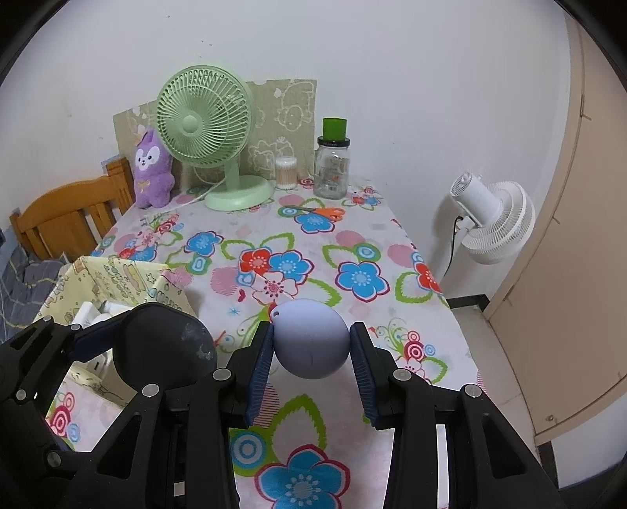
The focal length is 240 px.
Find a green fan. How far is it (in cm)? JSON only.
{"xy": [205, 122], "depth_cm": 33.5}
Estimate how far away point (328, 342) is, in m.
0.113
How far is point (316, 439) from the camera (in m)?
0.190
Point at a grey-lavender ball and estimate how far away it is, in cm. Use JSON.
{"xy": [312, 342], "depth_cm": 11.3}
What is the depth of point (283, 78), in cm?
45.8
